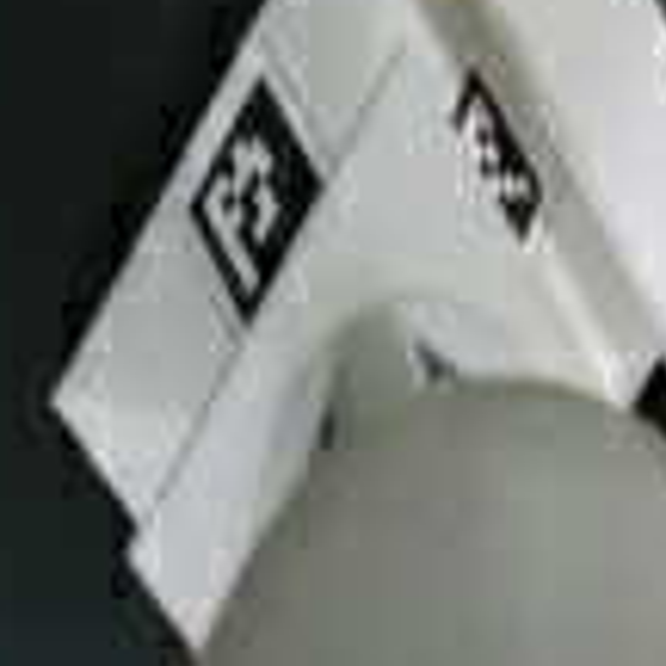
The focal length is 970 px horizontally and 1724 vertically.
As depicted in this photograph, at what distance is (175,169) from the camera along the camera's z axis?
182 mm

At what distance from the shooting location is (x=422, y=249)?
0.430 ft

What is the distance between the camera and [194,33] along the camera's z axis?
189 mm

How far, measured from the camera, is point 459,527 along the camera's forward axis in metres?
0.07

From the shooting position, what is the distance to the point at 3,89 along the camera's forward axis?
0.19m

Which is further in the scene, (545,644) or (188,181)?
(188,181)

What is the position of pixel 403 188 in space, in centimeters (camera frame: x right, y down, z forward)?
(0.9, -1.1, 13.0)

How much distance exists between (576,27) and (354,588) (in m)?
0.11

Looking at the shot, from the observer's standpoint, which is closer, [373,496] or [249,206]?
[373,496]

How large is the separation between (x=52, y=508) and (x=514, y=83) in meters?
0.10

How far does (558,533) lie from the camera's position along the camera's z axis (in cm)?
6.9

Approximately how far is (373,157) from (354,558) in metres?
0.06

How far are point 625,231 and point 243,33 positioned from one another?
0.247ft

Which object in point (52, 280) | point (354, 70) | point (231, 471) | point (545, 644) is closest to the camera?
point (545, 644)

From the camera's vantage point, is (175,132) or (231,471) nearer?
(231,471)

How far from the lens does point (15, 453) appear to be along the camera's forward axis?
196mm

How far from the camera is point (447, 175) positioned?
0.427 ft

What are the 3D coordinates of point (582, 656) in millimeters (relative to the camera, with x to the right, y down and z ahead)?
(17, 12, 66)

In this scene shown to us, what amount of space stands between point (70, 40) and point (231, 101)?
0.107ft

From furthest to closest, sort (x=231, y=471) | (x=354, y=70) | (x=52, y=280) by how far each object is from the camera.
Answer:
(x=52, y=280)
(x=354, y=70)
(x=231, y=471)

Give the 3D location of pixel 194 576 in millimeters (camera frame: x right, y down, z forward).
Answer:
(-19, 19, 134)

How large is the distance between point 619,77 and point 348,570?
109mm

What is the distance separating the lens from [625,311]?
183 mm
